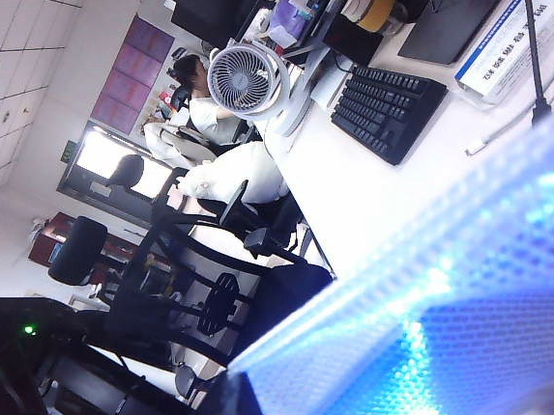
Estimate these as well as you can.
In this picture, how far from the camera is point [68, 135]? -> In camera coordinates, point [68, 135] has a depth of 5.98 m.
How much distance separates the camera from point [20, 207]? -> Along the camera's viewing axis, point [20, 207] is 6.03 m out.
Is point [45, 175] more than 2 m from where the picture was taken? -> Yes
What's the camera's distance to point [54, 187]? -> Seen from the camera, point [54, 187] lies at a depth of 6.11 m.
